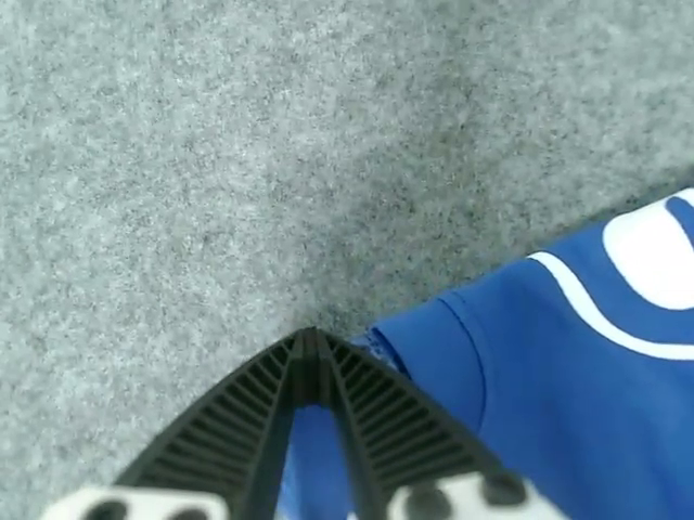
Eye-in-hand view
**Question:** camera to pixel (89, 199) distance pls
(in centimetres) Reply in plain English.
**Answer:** That's 17.8cm.

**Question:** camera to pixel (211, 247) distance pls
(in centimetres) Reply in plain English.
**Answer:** That's 17.2cm.

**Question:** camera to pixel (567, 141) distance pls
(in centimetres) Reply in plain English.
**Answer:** That's 16.2cm.

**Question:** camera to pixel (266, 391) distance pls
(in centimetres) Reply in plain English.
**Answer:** That's 10.5cm.

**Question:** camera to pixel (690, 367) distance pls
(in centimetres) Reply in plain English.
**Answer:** That's 12.9cm.

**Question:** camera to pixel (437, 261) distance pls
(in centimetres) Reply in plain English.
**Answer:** That's 16.3cm.

